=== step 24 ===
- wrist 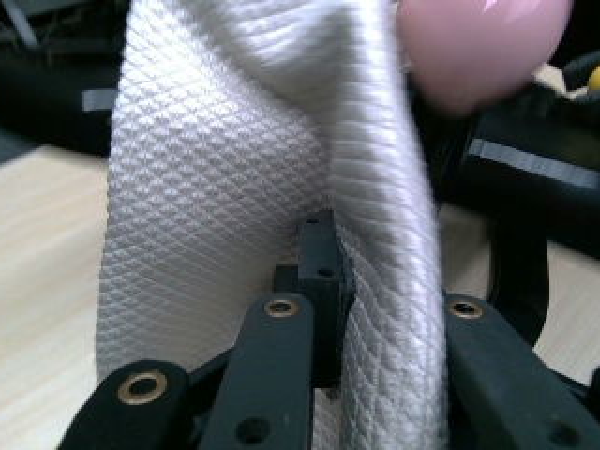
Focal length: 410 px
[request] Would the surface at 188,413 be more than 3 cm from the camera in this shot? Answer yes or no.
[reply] Yes.
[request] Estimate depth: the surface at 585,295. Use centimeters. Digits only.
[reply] 32.3
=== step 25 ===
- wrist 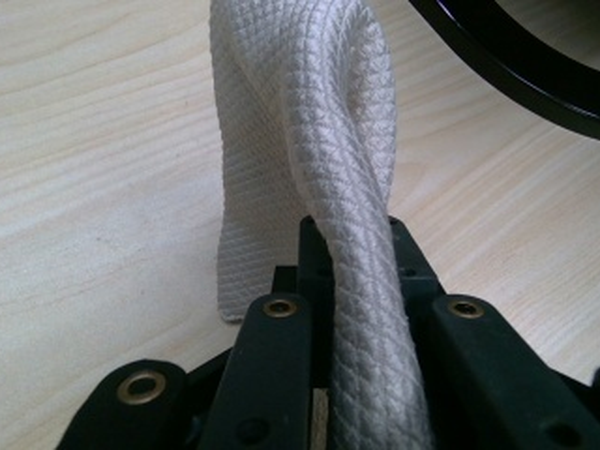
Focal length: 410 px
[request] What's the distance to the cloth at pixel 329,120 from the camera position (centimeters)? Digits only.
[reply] 8.0
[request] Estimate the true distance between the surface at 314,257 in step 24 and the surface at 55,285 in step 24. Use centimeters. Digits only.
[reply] 31.1
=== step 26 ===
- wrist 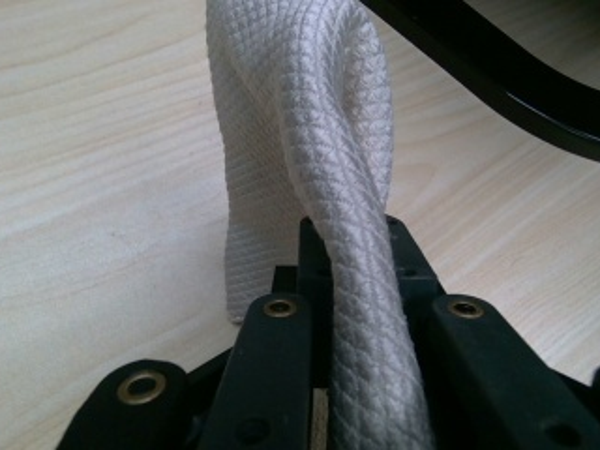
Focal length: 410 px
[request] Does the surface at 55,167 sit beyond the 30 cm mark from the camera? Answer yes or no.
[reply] No.
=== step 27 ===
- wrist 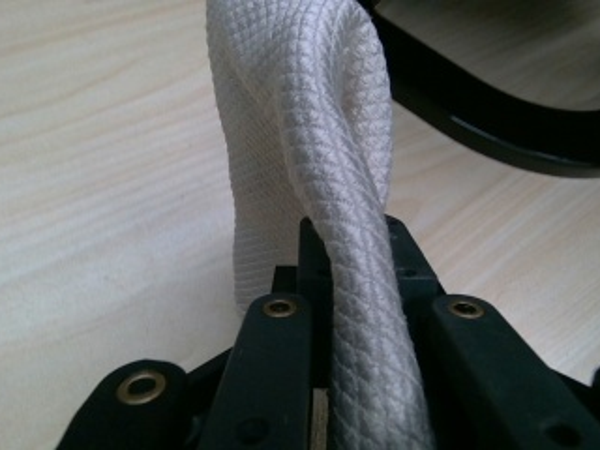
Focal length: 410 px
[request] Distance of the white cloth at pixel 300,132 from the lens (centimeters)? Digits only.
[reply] 8.0
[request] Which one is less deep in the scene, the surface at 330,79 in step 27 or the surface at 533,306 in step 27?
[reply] surface at 330,79 in step 27
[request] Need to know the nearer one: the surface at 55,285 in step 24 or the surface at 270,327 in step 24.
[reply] surface at 270,327 in step 24
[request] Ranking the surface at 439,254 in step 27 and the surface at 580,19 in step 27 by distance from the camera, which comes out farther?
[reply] surface at 580,19 in step 27
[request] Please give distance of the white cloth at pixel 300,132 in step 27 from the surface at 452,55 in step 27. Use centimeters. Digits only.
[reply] 21.4
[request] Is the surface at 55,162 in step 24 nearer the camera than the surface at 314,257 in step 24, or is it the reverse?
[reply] surface at 314,257 in step 24
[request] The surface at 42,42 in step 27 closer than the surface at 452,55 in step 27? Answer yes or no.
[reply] Yes.
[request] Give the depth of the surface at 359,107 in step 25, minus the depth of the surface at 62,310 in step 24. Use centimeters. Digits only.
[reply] -21.3
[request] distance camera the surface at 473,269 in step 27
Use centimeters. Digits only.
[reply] 19.6
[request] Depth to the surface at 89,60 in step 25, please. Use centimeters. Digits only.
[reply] 18.8
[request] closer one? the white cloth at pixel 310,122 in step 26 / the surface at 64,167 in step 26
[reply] white cloth at pixel 310,122 in step 26
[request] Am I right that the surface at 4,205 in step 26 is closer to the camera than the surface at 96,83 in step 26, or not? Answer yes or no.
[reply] Yes.
